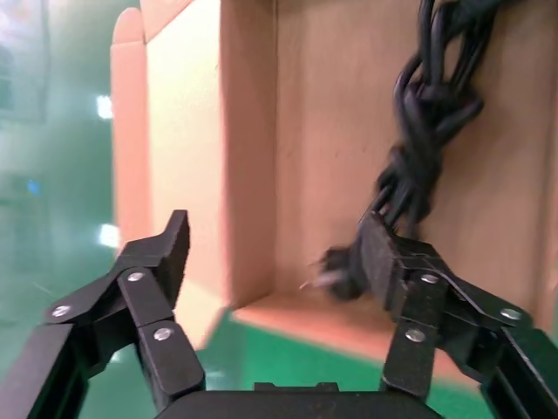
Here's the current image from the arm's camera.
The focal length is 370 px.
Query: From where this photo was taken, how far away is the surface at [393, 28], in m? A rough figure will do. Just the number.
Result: 0.22
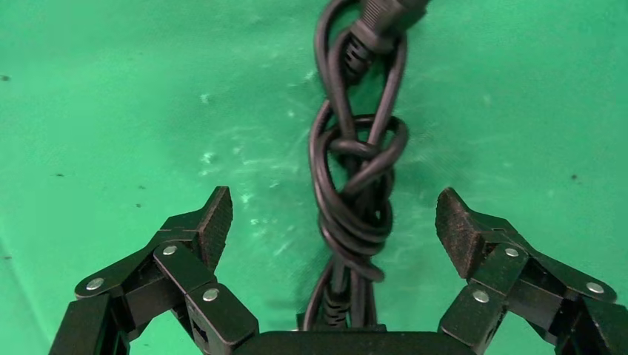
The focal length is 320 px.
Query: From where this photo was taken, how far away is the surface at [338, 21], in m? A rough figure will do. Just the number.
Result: 0.15
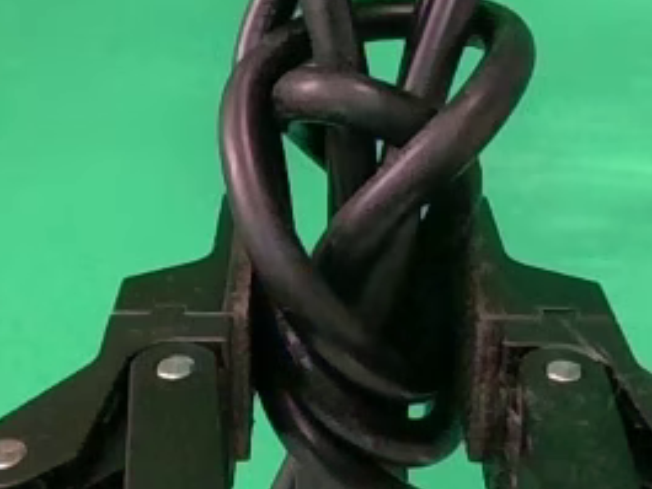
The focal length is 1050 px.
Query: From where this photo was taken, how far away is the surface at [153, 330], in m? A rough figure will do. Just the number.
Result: 0.13
